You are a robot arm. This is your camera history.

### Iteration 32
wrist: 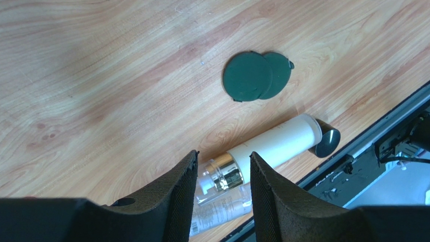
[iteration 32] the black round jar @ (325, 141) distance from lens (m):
0.311

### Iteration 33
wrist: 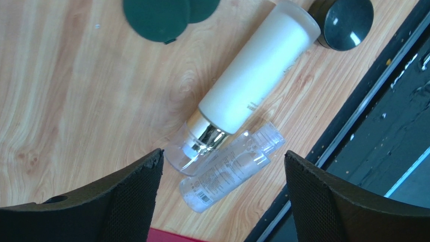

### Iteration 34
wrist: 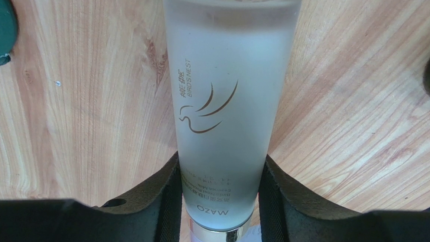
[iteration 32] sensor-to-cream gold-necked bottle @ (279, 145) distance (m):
0.273
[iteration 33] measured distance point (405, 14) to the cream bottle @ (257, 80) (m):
0.172
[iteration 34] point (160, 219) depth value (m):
0.079
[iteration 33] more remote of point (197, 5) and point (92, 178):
point (92, 178)
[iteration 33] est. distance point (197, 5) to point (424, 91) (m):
0.273
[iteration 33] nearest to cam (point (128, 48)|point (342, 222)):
point (342, 222)
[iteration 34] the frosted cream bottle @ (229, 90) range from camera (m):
0.084
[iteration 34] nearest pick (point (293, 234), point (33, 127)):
point (293, 234)
